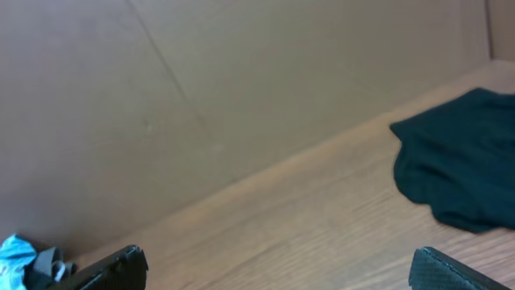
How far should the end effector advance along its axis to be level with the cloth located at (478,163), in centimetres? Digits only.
29.9
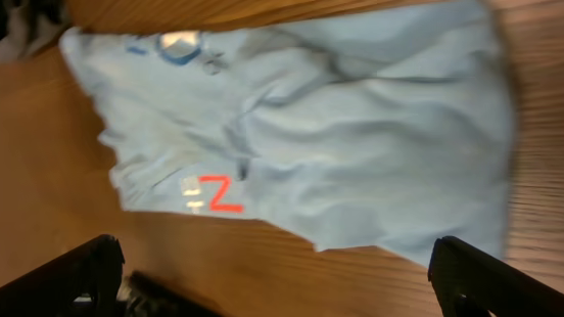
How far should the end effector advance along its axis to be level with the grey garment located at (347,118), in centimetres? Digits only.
11.7
